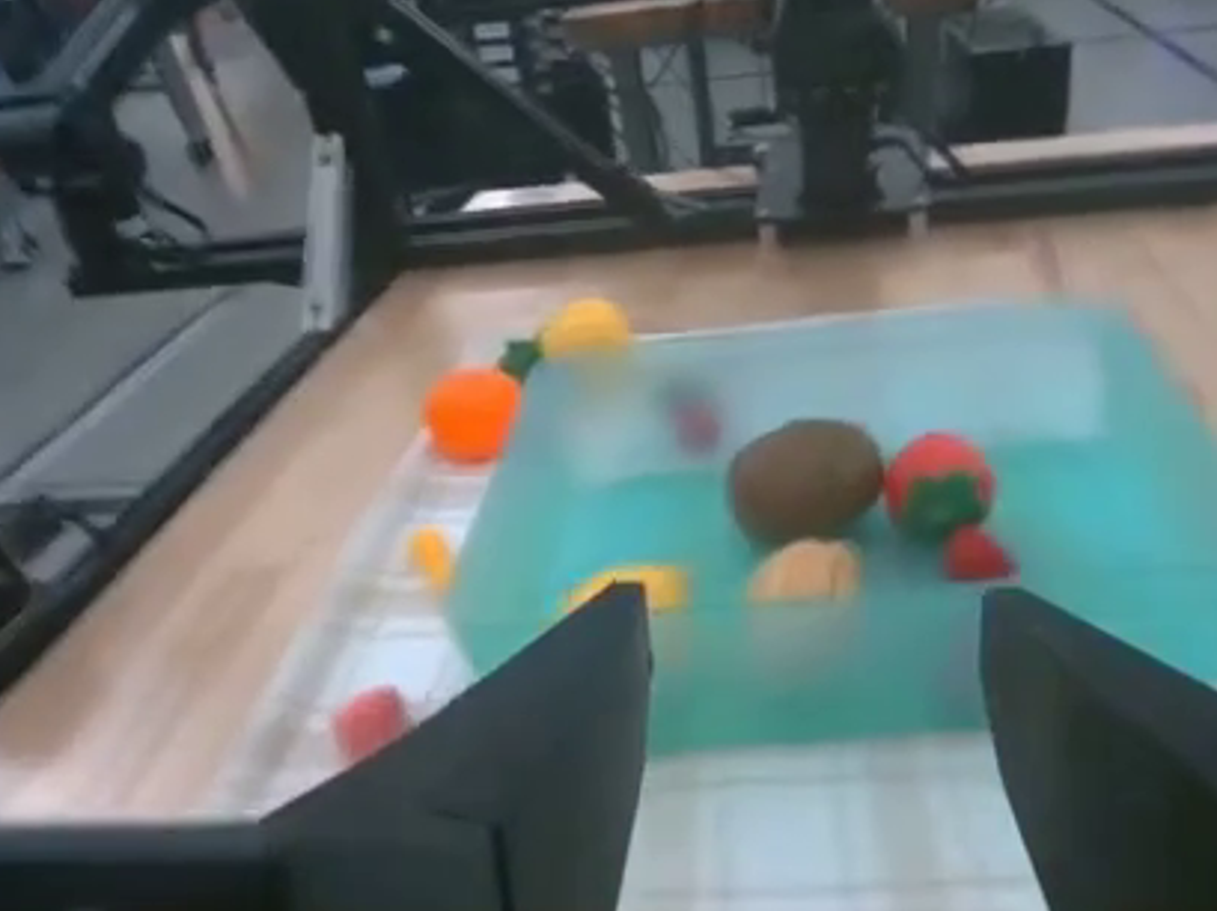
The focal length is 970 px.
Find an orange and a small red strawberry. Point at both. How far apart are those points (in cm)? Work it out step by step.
Orange: at (474, 400), depth: about 48.6 cm
Small red strawberry: at (977, 558), depth: about 36.3 cm
Gap across the image: about 23.2 cm
Depth gap = 48.6 - 36.3 = 12.3 cm
Straight-line distance = sqrt(gap across the image^2 + depth gap^2) = sqrt(23.2^2 + 12.3^2) = 26.3 cm
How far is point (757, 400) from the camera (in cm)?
45.2
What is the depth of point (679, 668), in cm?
30.5
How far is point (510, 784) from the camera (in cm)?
6.4
